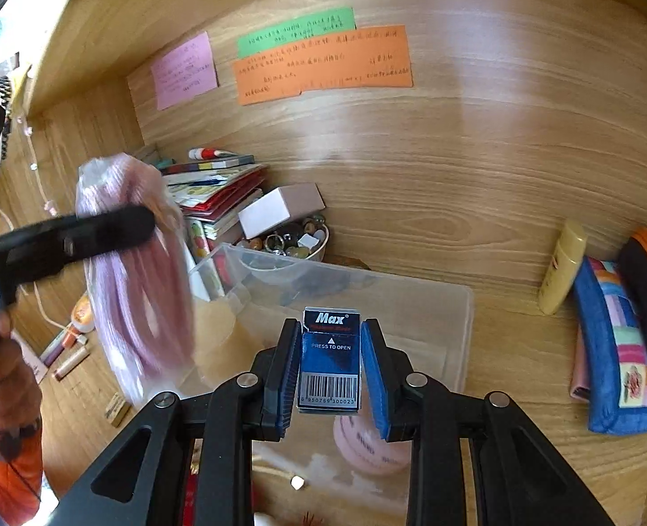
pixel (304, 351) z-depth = 118 mm
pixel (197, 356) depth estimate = 186 mm
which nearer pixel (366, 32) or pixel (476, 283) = Pixel (366, 32)
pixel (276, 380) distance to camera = 82 mm
